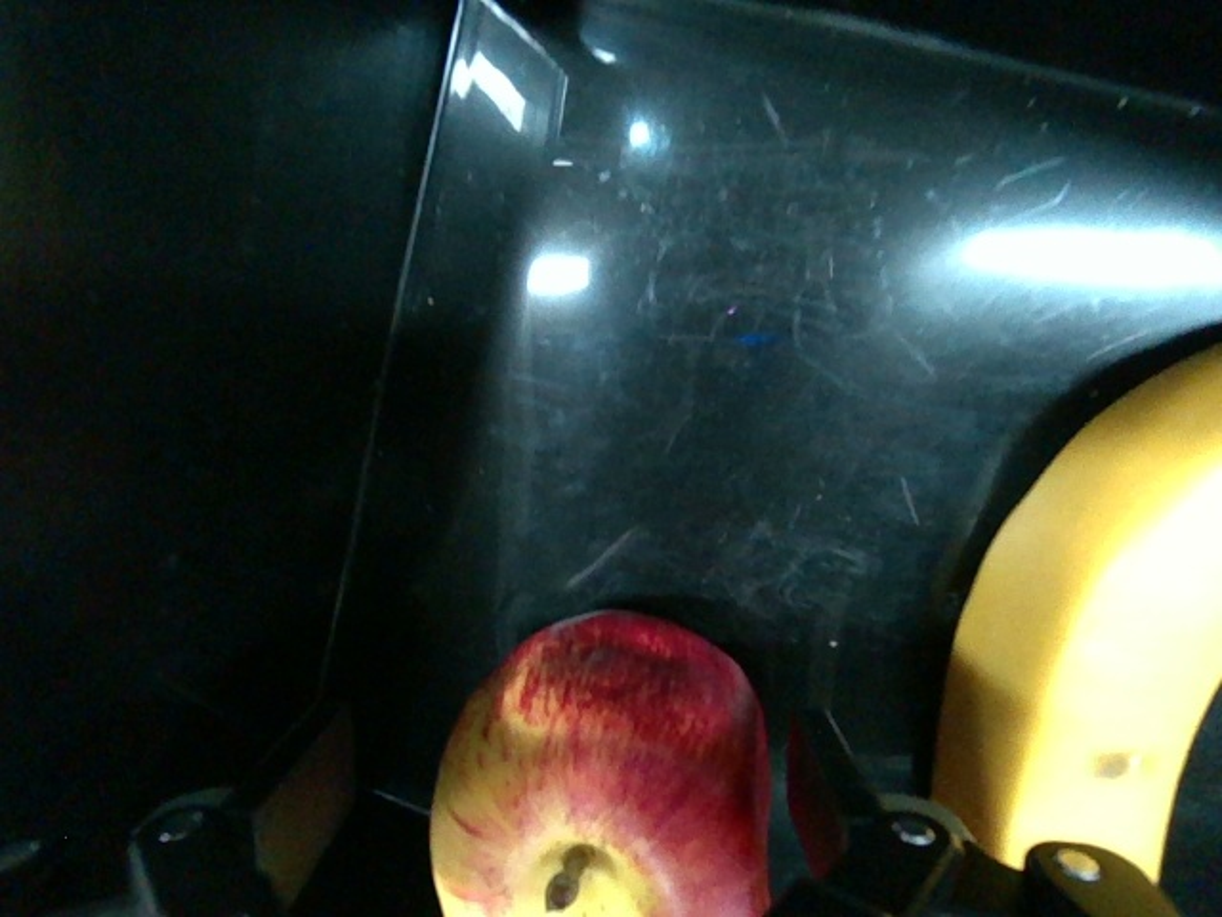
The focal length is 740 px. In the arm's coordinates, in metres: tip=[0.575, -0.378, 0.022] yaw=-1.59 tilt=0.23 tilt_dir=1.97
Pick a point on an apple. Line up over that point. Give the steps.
Apple: at (604, 778)
Where the gripper would land: (570, 746)
Offset right in the picture ≈ 0.017 m
Offset up in the picture ≈ 0.017 m, after correcting for the viewing angle (in raw pixels, the point is below the landing spot)
Picture right, in the arm's axes = (cos(yaw), sin(yaw)) = (cos(-1.59), sin(-1.59)) = (-0.019, -1.000)
Picture up, in the arm's axes = (-sin(yaw), cos(yaw)) = (1.000, -0.019)
Move = offset right · picture right + offset up · picture up = 0.017 · (-0.019, -1.000) + 0.017 · (1.000, -0.019) = (0.017, -0.017) m
Target = tip + move = (0.575, -0.378) + (0.017, -0.017) = (0.592, -0.395) m
Length of the move = √(0.017² + (-0.017)²) = 0.024 m
Lined up already (within 0.02 m)? 0.024 ≥ 0.02, so no
